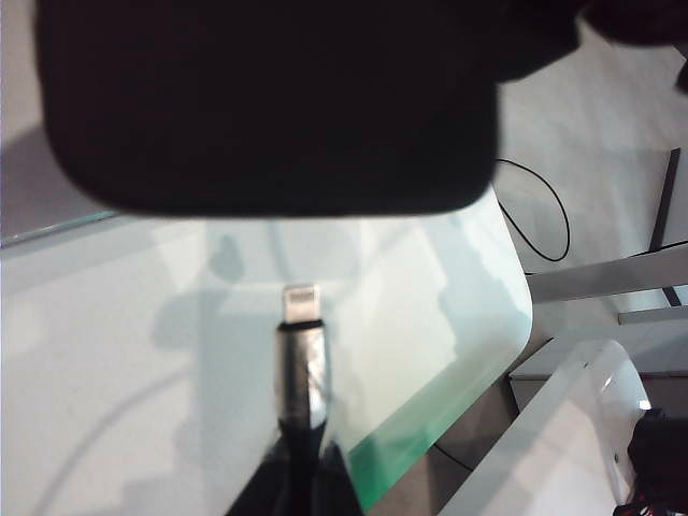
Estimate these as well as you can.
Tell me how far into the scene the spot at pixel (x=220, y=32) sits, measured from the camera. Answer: About 0.071 metres.
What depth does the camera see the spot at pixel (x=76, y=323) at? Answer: About 0.194 metres.
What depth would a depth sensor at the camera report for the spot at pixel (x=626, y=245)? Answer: About 2.337 metres.
